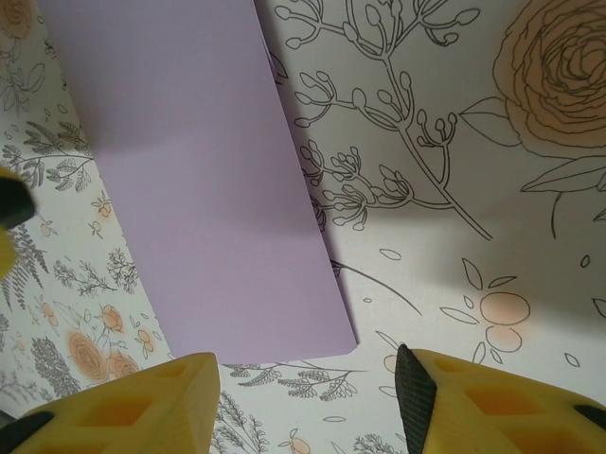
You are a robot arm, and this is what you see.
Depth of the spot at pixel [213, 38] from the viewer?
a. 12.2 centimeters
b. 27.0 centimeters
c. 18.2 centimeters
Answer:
a
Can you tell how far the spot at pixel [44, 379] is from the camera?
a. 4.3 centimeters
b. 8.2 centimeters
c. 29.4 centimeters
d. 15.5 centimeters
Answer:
c
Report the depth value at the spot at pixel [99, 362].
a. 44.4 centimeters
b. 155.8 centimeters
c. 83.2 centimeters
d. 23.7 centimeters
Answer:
d
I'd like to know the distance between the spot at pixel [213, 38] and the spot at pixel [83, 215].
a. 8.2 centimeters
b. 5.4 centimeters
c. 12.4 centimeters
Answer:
c
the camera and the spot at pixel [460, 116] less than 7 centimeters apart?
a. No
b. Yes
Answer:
a
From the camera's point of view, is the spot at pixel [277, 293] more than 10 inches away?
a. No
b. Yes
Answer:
a
